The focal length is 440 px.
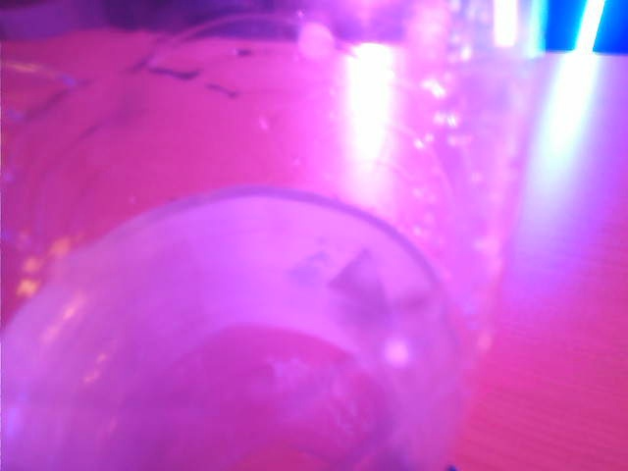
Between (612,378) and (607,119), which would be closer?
(612,378)

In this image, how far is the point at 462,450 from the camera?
0.574ft

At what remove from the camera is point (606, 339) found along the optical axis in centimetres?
21.5

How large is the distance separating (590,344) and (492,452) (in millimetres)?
80

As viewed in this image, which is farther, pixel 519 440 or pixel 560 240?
pixel 560 240

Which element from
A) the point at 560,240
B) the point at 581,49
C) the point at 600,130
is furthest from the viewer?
the point at 581,49

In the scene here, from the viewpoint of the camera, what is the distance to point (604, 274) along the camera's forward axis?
0.252m

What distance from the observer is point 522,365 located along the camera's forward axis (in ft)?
0.673

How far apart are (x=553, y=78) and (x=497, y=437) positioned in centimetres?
49.4

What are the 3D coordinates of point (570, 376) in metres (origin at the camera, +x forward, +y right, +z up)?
(0.199, 0.112, -0.063)

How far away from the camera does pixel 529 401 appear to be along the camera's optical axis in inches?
7.50

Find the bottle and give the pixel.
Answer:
(295, 325)

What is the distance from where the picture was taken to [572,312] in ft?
0.755

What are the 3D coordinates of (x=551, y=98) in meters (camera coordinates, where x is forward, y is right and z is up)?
(0.482, 0.250, 0.146)

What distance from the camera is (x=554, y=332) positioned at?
221mm

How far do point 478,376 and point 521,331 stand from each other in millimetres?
38

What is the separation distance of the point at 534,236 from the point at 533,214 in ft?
0.090

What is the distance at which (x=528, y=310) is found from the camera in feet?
0.766
